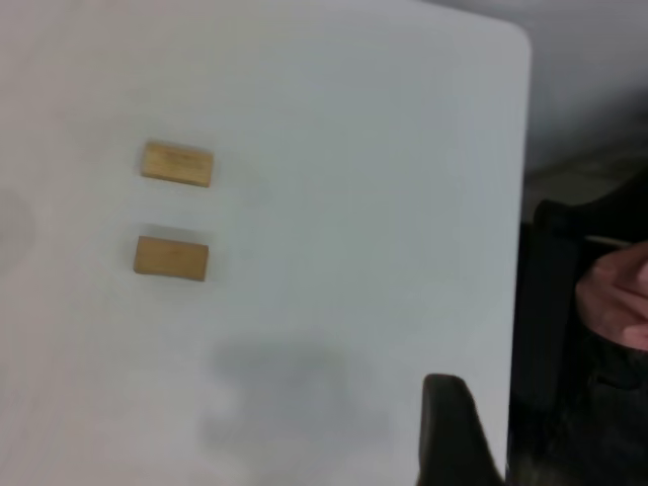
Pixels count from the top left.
- Before the grasp: does the arched block located at 172,257 fit within a 0.6 in grip aperture? Reply YES or NO.
- NO
- Is the flat block located at 176,163's width bigger than 1.9 in? Reply YES or NO.
- NO
- The flat block located at 176,163 length? (in inches)
- 2.5 in
- At what distance from the camera does the arched block located at 172,257 appear? (in inches)
- 21.5 in
